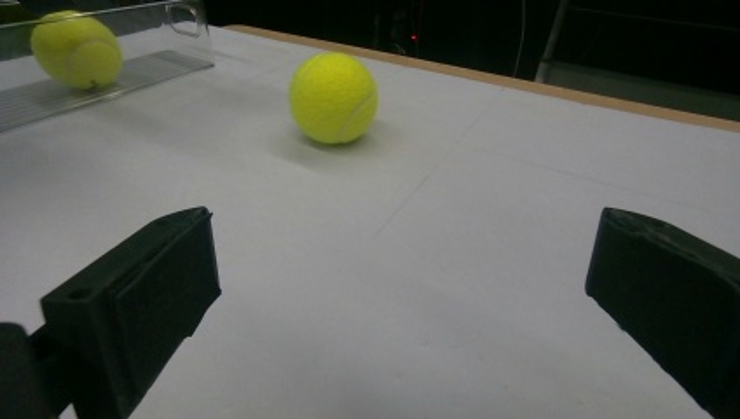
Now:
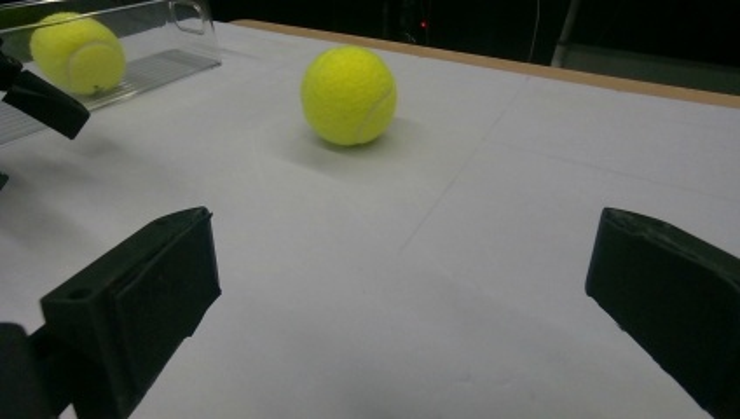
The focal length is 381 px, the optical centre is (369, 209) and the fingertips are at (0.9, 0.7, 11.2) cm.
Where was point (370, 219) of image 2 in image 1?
[348, 209]
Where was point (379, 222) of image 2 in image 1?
[356, 213]
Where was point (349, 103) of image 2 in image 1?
[333, 104]
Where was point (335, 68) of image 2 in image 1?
[321, 72]
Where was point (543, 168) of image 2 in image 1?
[511, 171]
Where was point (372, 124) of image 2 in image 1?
[354, 125]
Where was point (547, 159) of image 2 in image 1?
[515, 163]
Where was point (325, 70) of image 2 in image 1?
[312, 73]
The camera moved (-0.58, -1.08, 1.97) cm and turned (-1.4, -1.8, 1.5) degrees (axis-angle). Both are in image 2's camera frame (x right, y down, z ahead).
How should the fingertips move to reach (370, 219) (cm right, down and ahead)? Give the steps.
In image 1: (348, 209)
Lens distortion: small
With the camera's turn undone = (348, 209) rotated by (1.4, 1.8, -1.5) degrees = (360, 200)
Parallax in y = 200 - 219 = -19 px
Pixels from centre = 200 - 209 = -9 px
Depth = (focal length * move down - pixels from centre * move ahead) / parallax = (381 * (-1.08) - (-9) * 1.97) / (-19) = (-411.48 - (-17.73)) / (-19) = -393.75 / (-19) = 20.7 cm
Right of the camera = (x - centre x) * depth / focal length = (370 - 369) * 20.7 / 381 = 0.1 cm
Down from the camera = (y - centre y) * depth / focal length = (219 - 209) * 20.7 / 381 = 0.5 cm
From the fingertips = (right, down, depth) - fingertips = (0.1, 0.5, 20.7) - (0.9, 0.7, 11.2) = (-0.8, -0.2, 9.5) cm
Is that point where the fingertips would close? no
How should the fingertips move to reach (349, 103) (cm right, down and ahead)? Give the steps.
In image 1: (333, 104)
Lens distortion: small
With the camera's turn undone = (333, 104) rotated by (1.4, 1.8, -1.5) degrees = (342, 95)
Parallax in y = 95 - 103 = -8 px, too small to triangulate
Depth: about 23.4 cm
Right of the camera = (x - centre x) * depth / focal length = (349 - 369) * 23.4 / 381 = -1.2 cm
Down from the camera = (y - centre y) * depth / focal length = (103 - 209) * 23.4 / 381 = -6.5 cm
From the fingertips = (right, down, depth) - fingertips = (-1.2, -6.5, 23.4) - (0.9, 0.7, 11.2) = (-2.1, -7.2, 12.2) cm
Is that point where the fingertips would close? no
